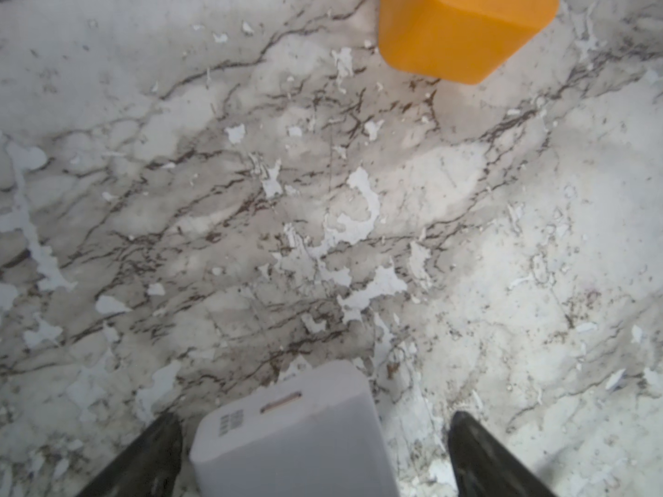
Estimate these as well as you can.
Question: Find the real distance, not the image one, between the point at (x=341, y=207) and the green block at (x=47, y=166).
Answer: Not in view.

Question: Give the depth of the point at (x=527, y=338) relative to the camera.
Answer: 13.4 centimetres.

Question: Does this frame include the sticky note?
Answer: Nope.

